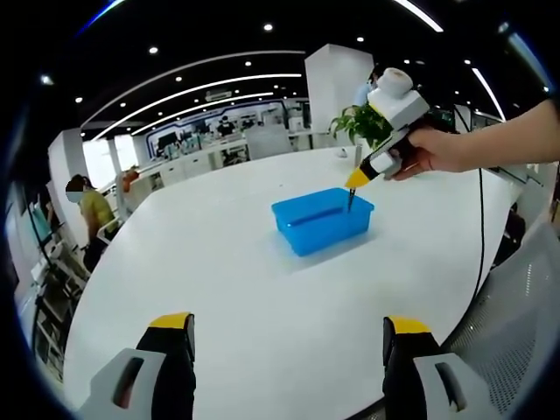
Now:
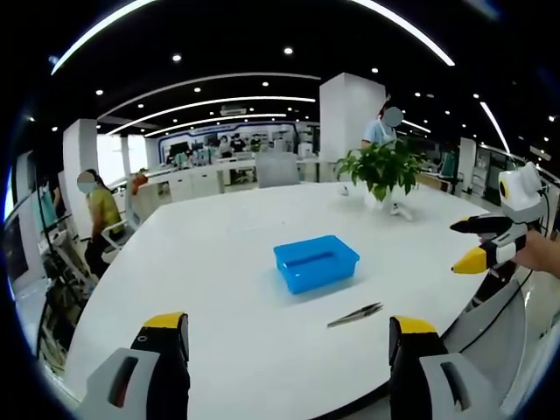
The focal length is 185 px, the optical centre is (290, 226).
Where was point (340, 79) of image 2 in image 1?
[325, 50]
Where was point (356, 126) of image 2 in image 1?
[345, 95]
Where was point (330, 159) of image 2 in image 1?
[322, 130]
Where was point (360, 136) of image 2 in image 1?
[350, 102]
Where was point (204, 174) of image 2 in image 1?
[195, 159]
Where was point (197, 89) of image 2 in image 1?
[178, 78]
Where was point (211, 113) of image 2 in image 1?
[196, 100]
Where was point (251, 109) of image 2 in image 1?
[236, 91]
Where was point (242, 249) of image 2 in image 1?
[237, 217]
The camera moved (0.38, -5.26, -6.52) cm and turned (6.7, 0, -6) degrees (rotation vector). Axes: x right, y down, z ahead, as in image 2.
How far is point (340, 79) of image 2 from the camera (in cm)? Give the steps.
In image 1: (325, 50)
Lens distortion: too large to triangulate
Depth by eye ≈ 236.4 cm
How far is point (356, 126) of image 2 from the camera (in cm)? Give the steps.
In image 1: (345, 95)
Lens distortion: too large to triangulate
Depth by eye ≈ 268.1 cm
